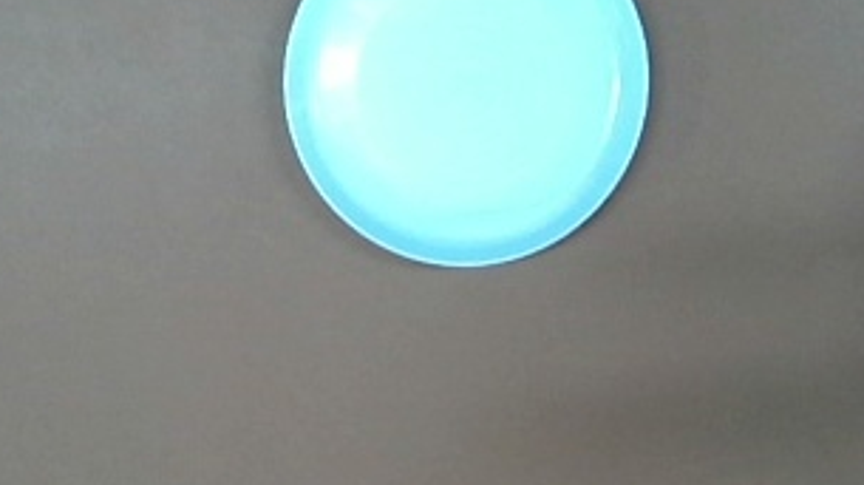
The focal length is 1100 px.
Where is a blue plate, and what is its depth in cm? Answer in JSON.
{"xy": [463, 55], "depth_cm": 57.2}
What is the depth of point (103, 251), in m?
0.602
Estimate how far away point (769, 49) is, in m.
0.569
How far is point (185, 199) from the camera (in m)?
0.595
